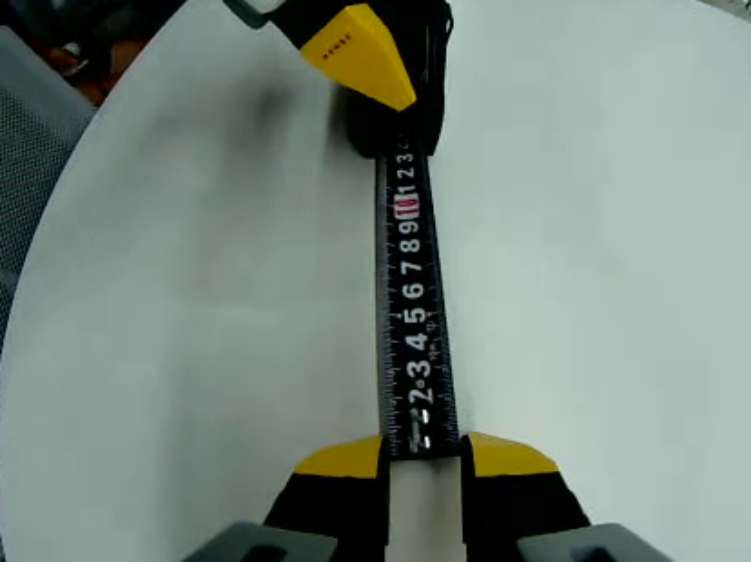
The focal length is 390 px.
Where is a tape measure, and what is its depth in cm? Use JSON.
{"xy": [418, 401], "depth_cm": 11.7}
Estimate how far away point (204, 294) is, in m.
0.150
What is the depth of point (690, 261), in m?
0.164
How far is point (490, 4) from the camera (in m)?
0.293
